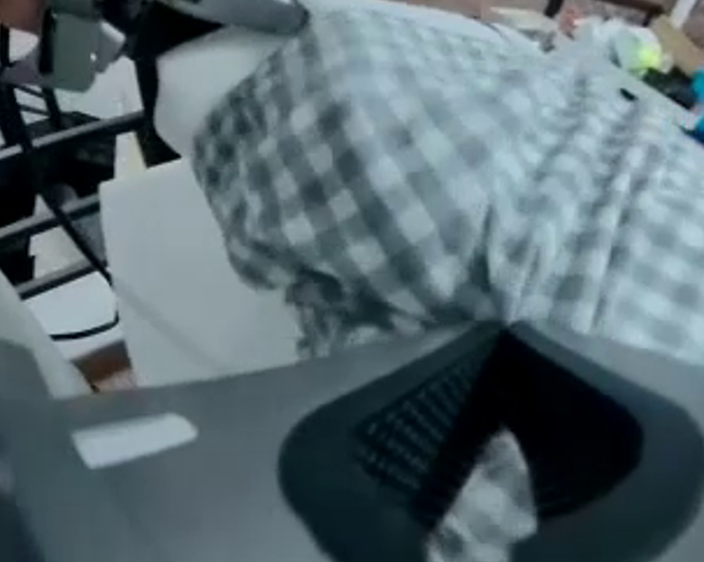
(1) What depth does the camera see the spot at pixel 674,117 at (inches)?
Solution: Approximately 16.2in
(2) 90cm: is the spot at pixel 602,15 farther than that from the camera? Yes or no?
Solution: Yes
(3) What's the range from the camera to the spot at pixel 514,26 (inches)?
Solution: Approximately 26.0in
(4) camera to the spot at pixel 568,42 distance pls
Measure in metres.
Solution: Approximately 0.528m
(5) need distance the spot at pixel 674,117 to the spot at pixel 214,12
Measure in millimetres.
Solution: Approximately 735mm
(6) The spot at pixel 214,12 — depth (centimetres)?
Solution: Approximately 15.1cm
